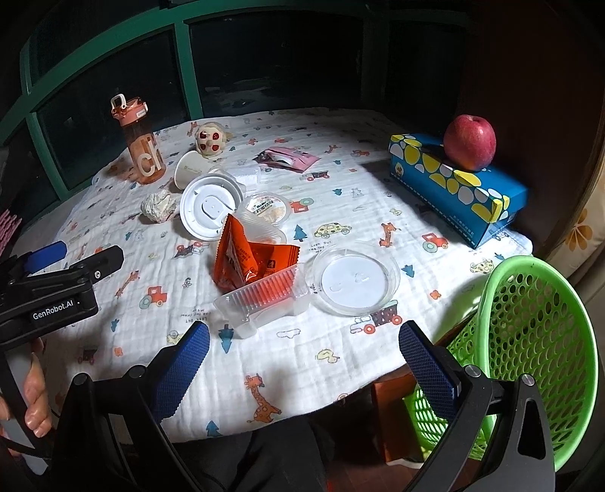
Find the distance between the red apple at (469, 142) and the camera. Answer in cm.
22.0 centimetres
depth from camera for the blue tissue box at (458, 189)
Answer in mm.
254 millimetres
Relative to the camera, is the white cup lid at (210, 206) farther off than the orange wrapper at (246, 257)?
yes
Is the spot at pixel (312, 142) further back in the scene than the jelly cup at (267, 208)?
yes
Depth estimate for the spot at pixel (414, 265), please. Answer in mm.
258 millimetres
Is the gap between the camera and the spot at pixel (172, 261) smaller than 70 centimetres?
yes
